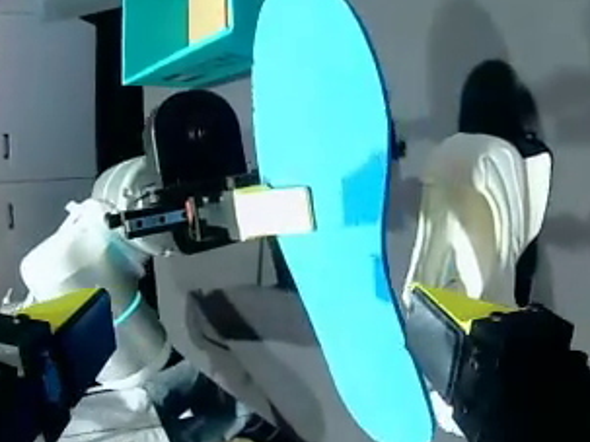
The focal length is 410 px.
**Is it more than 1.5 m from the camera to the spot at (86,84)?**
yes

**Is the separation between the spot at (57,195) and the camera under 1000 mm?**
no

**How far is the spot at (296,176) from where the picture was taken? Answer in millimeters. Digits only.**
202

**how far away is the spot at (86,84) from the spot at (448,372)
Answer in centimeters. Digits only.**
265.8

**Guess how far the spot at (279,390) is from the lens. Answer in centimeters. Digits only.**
66.0

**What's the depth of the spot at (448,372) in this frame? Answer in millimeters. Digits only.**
93

